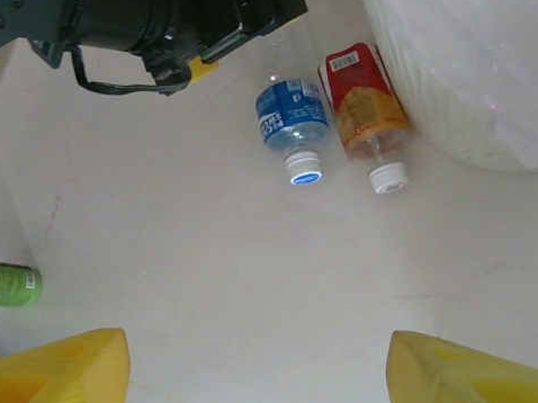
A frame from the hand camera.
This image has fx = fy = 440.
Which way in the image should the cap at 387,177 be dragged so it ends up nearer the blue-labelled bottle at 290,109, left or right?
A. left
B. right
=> A
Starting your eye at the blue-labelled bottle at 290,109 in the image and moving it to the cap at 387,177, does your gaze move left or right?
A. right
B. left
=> A
